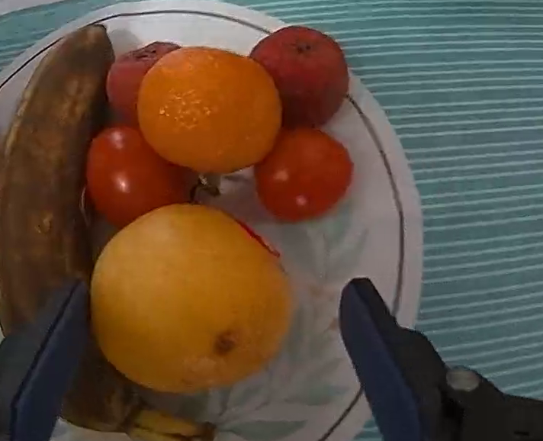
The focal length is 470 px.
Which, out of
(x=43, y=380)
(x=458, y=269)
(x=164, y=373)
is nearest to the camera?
(x=43, y=380)

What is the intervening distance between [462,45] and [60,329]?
6.50 inches

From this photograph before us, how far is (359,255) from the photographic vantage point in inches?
5.86

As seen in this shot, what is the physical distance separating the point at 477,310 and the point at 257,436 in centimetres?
8.1

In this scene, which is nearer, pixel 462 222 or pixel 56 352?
pixel 56 352

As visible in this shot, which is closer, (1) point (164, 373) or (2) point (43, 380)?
(2) point (43, 380)

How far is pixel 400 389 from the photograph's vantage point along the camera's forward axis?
3.16 inches

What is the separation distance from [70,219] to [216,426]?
81mm

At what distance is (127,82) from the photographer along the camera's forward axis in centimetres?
14.0

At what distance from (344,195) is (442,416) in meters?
0.091

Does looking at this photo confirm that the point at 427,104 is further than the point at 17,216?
Yes

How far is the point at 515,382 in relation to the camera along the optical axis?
134 mm

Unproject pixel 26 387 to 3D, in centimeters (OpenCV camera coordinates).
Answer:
(-4.2, 3.1, 7.1)

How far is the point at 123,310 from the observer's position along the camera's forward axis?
107 mm

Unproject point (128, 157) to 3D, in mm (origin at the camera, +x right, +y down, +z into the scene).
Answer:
(-42, -18, 133)

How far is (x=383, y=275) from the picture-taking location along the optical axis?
14.7cm

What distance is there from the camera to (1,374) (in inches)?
2.82

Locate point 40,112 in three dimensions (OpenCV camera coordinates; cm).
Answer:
(-7.6, -3.4, 13.6)

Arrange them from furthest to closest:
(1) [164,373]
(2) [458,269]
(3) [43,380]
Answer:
(2) [458,269] → (1) [164,373] → (3) [43,380]

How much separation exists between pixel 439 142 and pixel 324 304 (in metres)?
0.068

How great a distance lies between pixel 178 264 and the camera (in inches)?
4.20

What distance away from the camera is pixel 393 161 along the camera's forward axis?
15.4cm
